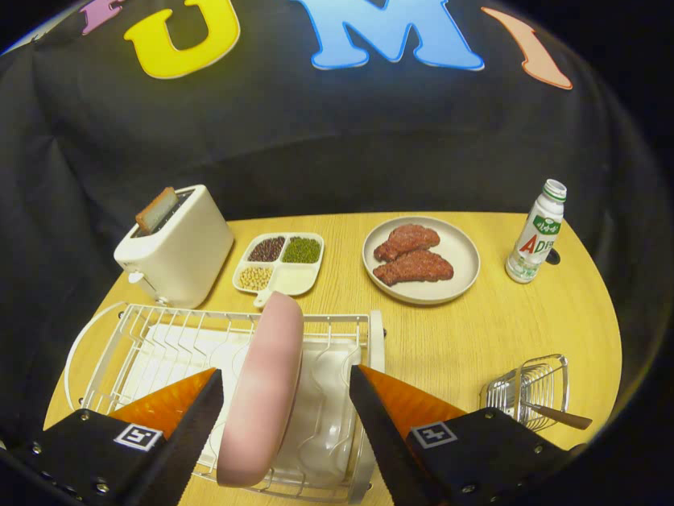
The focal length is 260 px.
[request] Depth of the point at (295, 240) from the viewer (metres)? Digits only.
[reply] 0.514
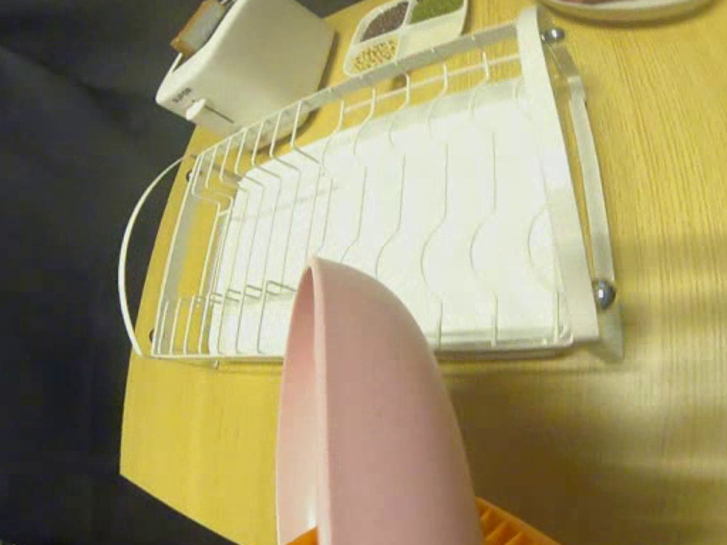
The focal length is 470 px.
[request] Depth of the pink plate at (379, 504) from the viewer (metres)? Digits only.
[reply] 0.068
